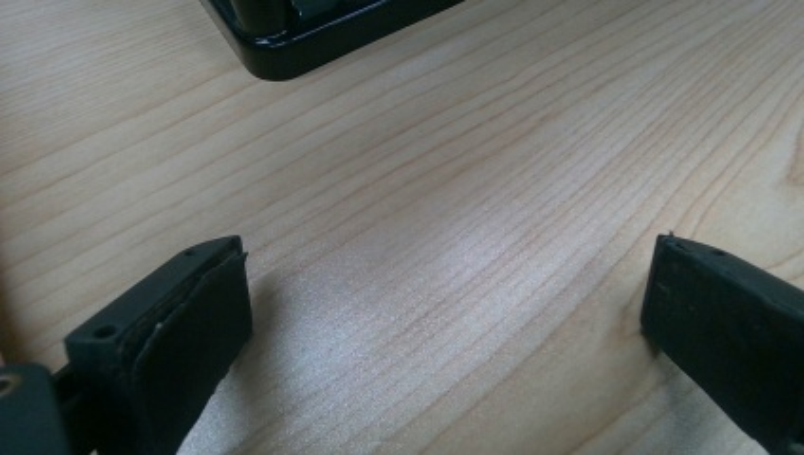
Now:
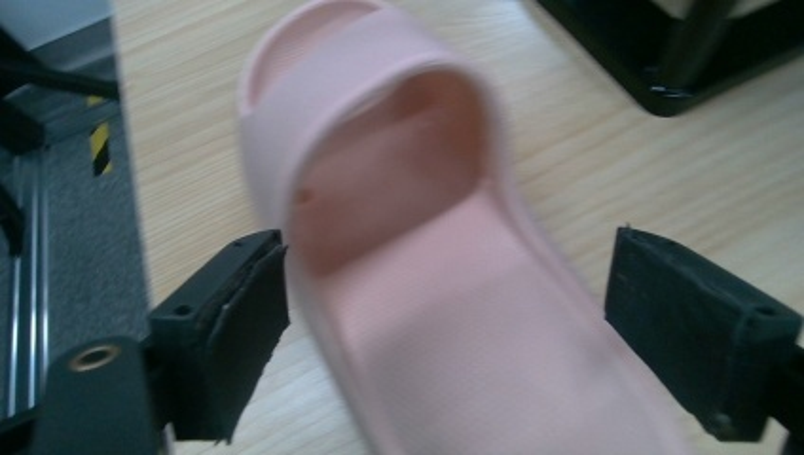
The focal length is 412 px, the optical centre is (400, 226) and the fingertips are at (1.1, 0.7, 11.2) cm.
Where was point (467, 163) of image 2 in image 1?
out of view
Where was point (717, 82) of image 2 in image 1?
[338, 22]
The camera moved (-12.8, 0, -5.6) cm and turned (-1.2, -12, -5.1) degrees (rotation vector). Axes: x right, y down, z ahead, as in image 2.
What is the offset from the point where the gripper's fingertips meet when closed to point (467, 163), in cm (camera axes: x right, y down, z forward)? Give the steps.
Same point in image 1: out of view, so can't triangulate
Depth ≈ 18.5 cm
Right of the camera = (x - centre x) × depth / focal length = (467 - 400) × 18.5 / 412 = 3.0 cm
Down from the camera = (y - centre y) × depth / focal length = (163 - 226) × 18.5 / 412 = -2.8 cm
From the fingertips = (right, down, depth) - fingertips = (3.0, -2.8, 18.5) - (1.1, 0.7, 11.2) = (1.9, -3.5, 7.3) cm
Between the fingers? no
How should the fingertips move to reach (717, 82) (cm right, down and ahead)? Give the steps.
Same point in image 1: (338, 22)
Lens distortion: small
Corrected for the turn = (338, 22) rotated by (1.2, 12, 5.1) degrees = (443, 11)
Disparity in x = 443 - 717 = -274 px
Pixels from centre = 443 - 400 = 43 px
Depth = (focal length × move right - pixels from centre × move ahead) / disparity = (412 × (-12.8) - 43 × (-5.6)) / (-274) = (-5273.6 - (-240.8)) / (-274) = -5032.8 / (-274) = 18.4 cm
Right of the camera ≈ 14.4 cm
Down from the camera ≈ -6.5 cm
From the fingertips = (right, down, depth) - fingertips = (14.4, -6.5, 18.4) - (1.1, 0.7, 11.2) = (13.3, -7.2, 7.2) cm
Between the fingers? no
